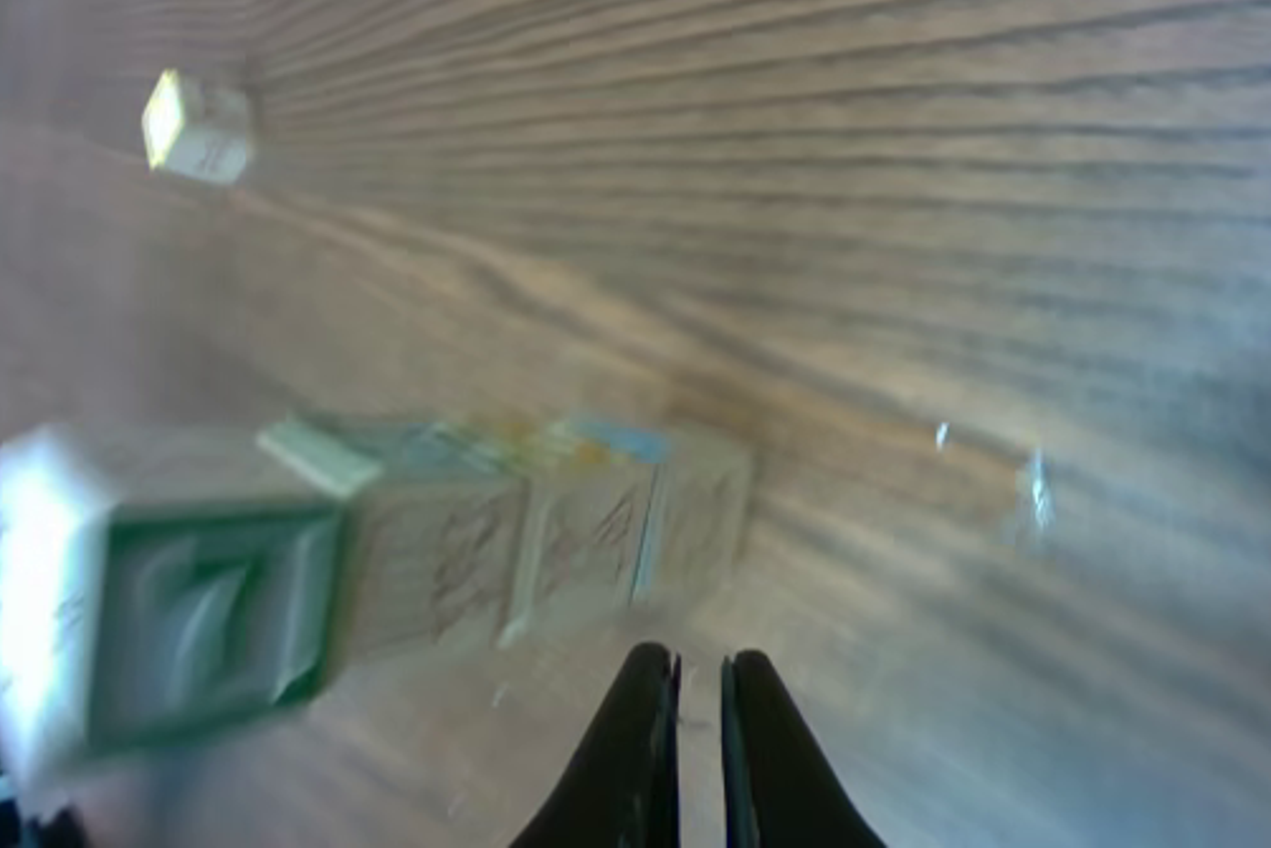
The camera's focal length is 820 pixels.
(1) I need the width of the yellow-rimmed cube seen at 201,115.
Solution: 42 millimetres.
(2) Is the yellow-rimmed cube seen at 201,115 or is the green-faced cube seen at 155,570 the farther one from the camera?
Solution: The yellow-rimmed cube.
